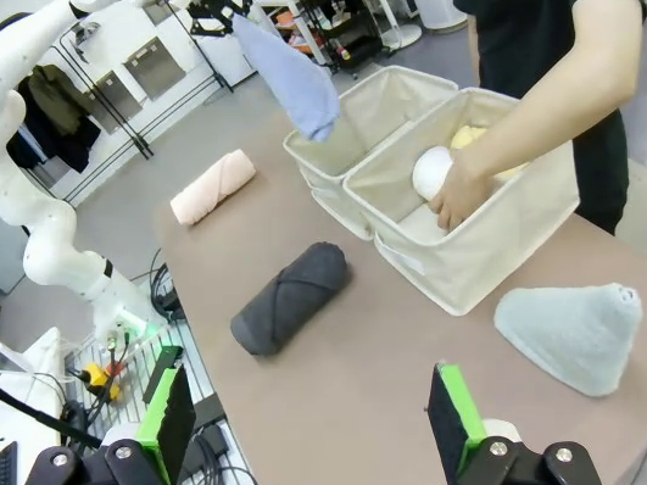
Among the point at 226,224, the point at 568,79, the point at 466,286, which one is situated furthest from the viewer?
the point at 226,224

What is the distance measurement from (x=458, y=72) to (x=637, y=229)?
1623 mm

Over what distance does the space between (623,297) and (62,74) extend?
14.600 ft

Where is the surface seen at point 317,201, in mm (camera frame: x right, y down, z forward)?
(-12, -81, 871)

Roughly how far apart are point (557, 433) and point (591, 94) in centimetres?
37.5

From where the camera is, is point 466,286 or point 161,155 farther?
point 161,155

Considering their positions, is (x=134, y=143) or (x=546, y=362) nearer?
(x=546, y=362)

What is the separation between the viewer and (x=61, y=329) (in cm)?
284.3

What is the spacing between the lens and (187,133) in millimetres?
3972

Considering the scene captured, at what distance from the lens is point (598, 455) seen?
377 millimetres

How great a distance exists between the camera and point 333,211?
82.0 centimetres

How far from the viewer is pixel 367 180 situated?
2.173 ft

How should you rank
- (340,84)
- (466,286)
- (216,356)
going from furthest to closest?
(340,84) → (216,356) → (466,286)

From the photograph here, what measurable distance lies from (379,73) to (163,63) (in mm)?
3883

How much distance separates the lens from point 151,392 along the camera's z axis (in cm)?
92.3

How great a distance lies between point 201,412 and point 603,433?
72.4 centimetres

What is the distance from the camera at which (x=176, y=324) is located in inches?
41.65

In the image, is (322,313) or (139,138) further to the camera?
(139,138)

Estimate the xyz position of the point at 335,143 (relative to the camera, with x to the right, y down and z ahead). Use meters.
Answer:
(0.025, -0.197, 0.866)

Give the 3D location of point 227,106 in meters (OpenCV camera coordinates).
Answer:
(-0.892, -1.281, 3.959)

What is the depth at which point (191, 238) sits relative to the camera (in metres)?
1.01

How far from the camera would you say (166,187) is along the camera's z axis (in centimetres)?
337.7

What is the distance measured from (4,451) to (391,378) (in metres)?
1.13
